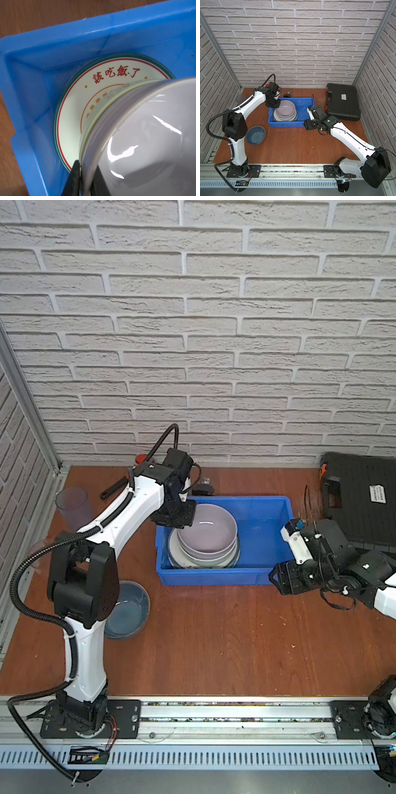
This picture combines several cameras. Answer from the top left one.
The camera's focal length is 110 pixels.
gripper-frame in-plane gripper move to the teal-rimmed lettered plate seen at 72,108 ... 1.7 centimetres left, then 0.8 centimetres up
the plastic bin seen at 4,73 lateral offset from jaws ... 6.9 centimetres left
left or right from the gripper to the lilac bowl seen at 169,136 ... right
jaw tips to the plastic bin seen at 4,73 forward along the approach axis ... 3.5 centimetres
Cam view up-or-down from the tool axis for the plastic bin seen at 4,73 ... up
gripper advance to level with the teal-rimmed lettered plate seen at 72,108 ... 7.8 centimetres
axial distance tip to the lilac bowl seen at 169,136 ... 3.4 centimetres
